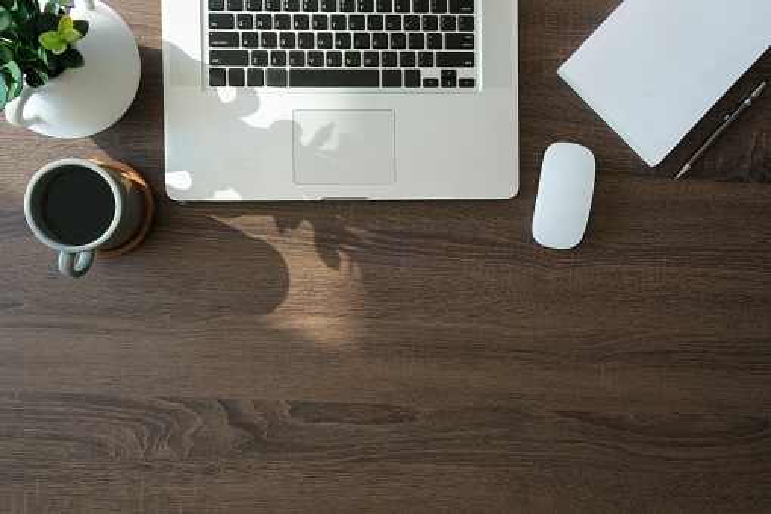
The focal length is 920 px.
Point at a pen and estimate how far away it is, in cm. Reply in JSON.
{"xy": [723, 128], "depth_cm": 96.5}
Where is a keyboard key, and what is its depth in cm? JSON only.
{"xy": [333, 78], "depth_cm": 93.6}
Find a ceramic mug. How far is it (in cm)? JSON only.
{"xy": [82, 211], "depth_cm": 88.4}
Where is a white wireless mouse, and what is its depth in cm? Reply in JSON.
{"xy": [564, 196], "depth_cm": 94.4}
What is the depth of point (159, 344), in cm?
95.4
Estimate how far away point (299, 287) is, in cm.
96.2
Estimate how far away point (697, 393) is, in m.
0.974
